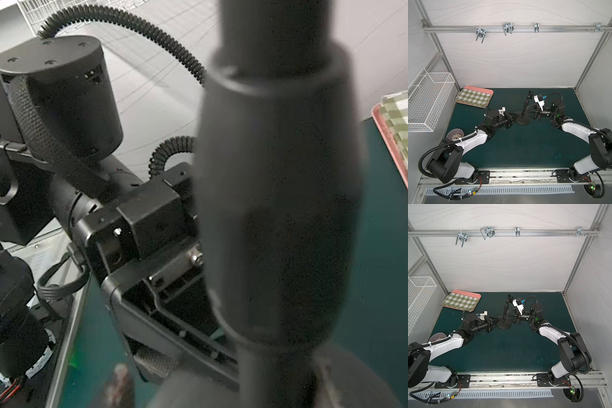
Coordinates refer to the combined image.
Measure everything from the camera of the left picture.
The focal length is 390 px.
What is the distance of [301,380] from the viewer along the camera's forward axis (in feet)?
0.238

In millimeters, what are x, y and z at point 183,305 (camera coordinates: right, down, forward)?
(-9, 41, 179)

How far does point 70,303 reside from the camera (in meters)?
0.588

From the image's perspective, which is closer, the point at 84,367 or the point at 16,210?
the point at 16,210

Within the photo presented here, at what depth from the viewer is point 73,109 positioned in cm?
21.1

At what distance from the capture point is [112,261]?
19.2 cm

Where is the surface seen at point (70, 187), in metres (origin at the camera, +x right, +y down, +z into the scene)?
(-0.082, -0.011, 0.242)

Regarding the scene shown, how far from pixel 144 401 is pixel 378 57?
645 millimetres

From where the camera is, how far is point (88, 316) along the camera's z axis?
22.20 inches

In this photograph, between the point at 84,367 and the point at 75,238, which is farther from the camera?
the point at 84,367

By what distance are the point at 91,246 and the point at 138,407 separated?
0.783 ft

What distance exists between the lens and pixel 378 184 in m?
0.567

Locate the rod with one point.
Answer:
(277, 216)

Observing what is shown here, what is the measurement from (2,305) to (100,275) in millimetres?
303

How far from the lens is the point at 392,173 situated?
0.575 meters

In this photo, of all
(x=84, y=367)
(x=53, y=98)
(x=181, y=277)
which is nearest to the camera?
(x=181, y=277)

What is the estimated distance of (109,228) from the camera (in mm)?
187

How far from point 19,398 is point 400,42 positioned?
77.5 centimetres
